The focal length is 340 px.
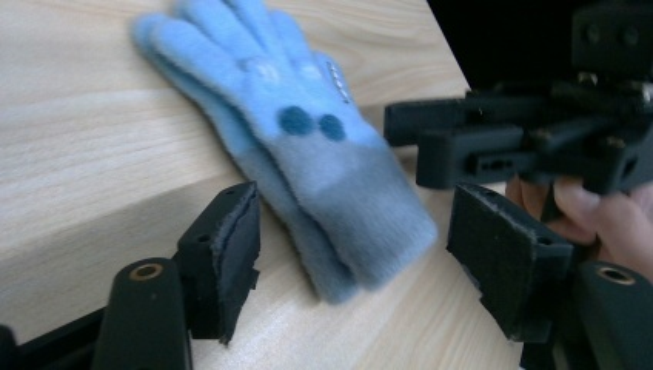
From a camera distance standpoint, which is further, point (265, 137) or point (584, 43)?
point (584, 43)

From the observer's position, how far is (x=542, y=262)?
6.7 cm

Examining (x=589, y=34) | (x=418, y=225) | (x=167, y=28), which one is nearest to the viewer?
(x=167, y=28)

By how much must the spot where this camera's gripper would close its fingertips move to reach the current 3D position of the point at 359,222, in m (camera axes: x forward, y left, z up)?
(0.007, -0.002, -0.006)

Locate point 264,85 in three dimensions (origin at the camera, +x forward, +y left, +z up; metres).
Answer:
(0.117, 0.022, 0.035)

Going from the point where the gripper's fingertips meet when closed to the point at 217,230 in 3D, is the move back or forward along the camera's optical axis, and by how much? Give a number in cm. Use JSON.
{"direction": "back", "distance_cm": 4.6}

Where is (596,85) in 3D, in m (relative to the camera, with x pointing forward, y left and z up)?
(0.172, -0.140, 0.052)

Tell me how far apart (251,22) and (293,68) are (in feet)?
0.082

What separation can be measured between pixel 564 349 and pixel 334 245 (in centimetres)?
7.2

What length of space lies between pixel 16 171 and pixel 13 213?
0.010 metres

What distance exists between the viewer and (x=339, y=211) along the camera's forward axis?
0.119 meters

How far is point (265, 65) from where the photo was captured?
4.72 inches

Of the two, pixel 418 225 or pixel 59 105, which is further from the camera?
pixel 418 225

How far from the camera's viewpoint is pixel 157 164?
0.104 meters

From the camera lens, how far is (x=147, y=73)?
0.366 feet

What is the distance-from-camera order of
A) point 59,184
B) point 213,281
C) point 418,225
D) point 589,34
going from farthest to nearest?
1. point 589,34
2. point 418,225
3. point 59,184
4. point 213,281

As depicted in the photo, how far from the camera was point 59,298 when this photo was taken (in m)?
0.077

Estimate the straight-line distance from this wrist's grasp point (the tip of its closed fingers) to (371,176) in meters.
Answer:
0.023

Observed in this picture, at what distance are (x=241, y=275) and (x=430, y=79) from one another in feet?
0.901

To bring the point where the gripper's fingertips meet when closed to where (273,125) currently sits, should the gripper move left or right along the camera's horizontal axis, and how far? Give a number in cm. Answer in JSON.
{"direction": "left", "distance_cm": 2.8}

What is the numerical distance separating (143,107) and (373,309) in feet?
0.395

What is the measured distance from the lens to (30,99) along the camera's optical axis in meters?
0.086

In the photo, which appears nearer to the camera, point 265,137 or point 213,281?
point 213,281

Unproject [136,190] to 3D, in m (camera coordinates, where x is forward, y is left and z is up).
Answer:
(0.097, 0.055, -0.001)

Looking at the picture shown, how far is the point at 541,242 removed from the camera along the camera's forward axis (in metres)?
0.068

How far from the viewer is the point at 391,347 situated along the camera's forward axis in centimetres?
14.8

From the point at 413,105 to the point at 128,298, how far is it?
152 mm
